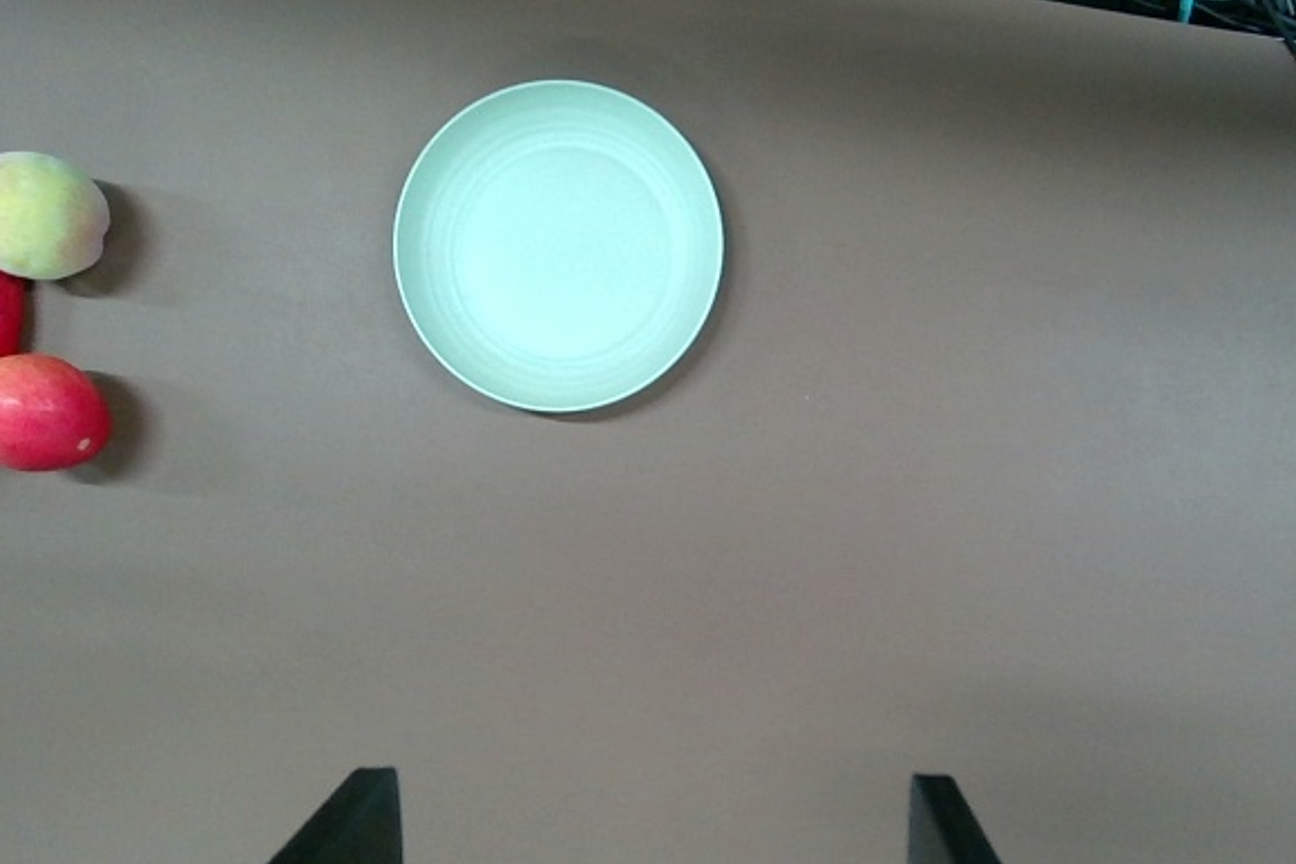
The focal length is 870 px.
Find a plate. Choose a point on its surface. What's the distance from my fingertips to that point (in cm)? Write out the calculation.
Where the fingertips would meet: pixel (663, 791), depth ~ 16.4 cm
Plate: pixel (559, 240), depth ~ 61.0 cm
Ahead = object depth - fingertip depth = 61.0 - 16.4 = 44.6 cm
Right of the fingertips ~ -10.3 cm
Down from the fingertips ~ -22.7 cm
Distance = sqrt(ahead**2 + right**2 + down**2) = sqrt(44.6**2 + (-10.3)**2 + (-22.7)**2) = 51.1 cm
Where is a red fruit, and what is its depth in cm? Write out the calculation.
Pixel: (52, 405)
Edges: (55, 358), (55, 467)
Size in the image = 467 - 358 = 109 px
Real size ~ 7.4 cm
Depth = focal length * real size / size in the image = 870 * 7.4 / 109 = 59.1 cm
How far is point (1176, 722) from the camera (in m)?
0.62
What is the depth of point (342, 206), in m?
0.62
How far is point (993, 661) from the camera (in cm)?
62.0
